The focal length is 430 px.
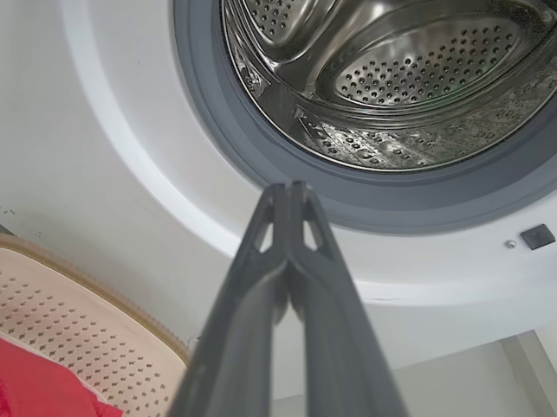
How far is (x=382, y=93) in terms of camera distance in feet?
2.349

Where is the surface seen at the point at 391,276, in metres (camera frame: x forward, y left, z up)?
(0.431, -0.113, -0.068)

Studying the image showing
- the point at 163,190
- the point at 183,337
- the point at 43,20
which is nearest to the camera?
the point at 43,20

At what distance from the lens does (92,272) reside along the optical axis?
0.509 metres

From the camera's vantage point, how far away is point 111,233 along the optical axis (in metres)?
0.456

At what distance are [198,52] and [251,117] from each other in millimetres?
103

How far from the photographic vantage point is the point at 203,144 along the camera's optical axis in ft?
1.258

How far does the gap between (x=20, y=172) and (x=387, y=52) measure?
0.539m

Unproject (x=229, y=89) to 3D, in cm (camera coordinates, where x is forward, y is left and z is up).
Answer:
(37.4, 4.3, 10.5)

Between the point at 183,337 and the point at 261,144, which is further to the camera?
the point at 183,337

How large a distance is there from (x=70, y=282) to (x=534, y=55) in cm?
70.0

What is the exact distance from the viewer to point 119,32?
32.9 centimetres

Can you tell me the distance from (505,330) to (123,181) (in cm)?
39.8

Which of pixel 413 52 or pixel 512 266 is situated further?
pixel 413 52

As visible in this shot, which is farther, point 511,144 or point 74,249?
point 74,249

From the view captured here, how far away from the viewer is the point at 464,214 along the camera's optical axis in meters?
0.366

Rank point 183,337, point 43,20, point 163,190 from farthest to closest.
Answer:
point 183,337 > point 163,190 > point 43,20

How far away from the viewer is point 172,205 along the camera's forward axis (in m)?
0.417

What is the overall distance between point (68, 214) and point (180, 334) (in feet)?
0.670

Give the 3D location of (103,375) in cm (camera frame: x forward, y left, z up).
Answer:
(48.8, 19.0, -18.1)

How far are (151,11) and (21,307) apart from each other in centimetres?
31.5

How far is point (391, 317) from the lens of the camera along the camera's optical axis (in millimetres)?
444

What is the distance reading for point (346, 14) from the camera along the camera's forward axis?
0.638 metres
